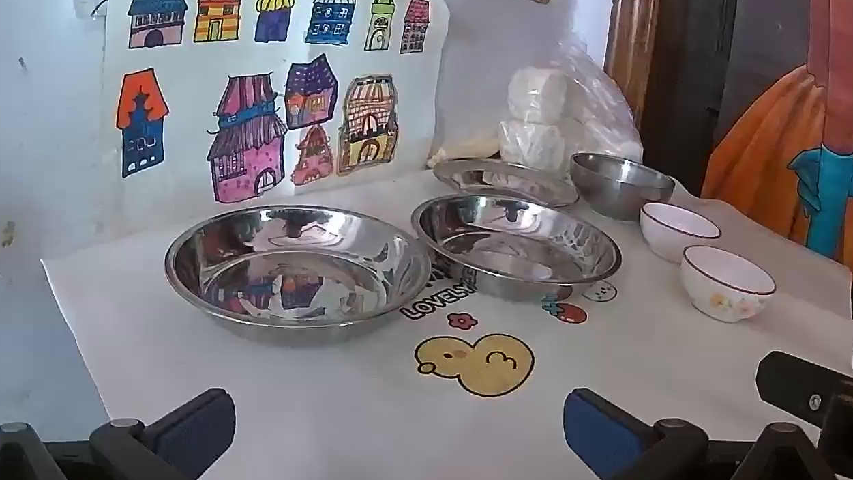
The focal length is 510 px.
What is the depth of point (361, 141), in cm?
51.1
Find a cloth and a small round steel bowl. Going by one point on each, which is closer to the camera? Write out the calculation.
Cloth: at (346, 439), depth ≈ 21.8 cm
Small round steel bowl: at (285, 276), depth ≈ 33.1 cm
Comparison: 21.8 < 33.1
Closer to the camera: cloth
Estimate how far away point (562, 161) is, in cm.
61.5
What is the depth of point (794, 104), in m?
0.676
